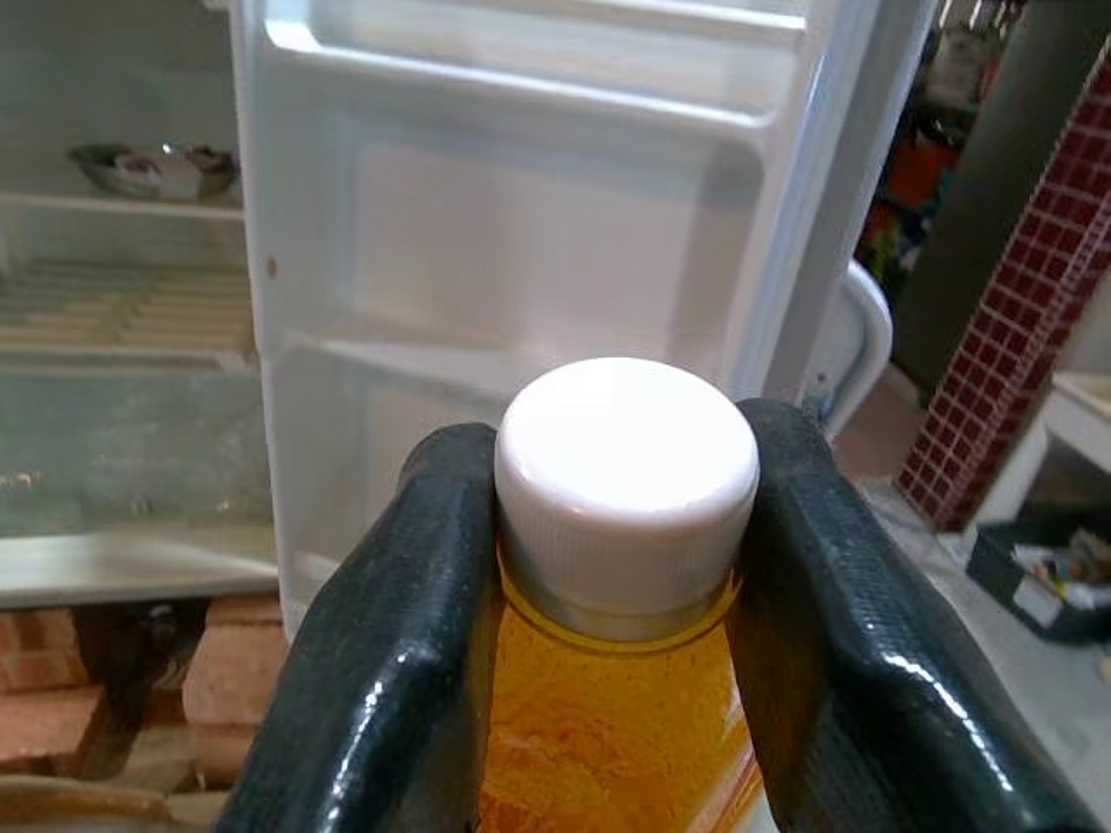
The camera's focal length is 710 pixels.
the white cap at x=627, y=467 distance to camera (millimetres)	71
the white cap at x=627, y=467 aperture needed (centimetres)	2.6
